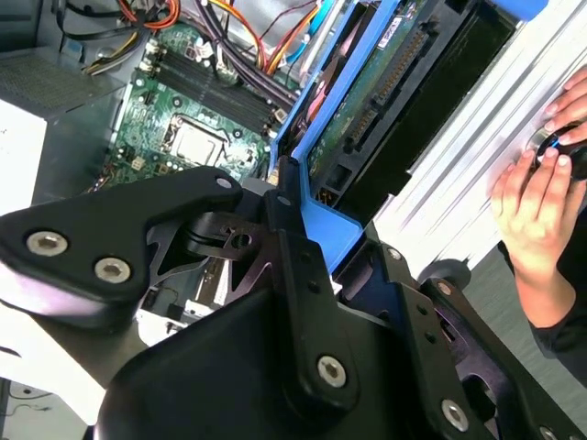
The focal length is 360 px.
The range offset of the surface at x=525, y=57 beyond the surface at x=128, y=315 is 326 millimetres.
The nearer to the camera, of the surface at x=234, y=170 and the surface at x=82, y=383, is the surface at x=82, y=383.
The distance between the lens and the surface at x=491, y=228 is 504 millimetres.
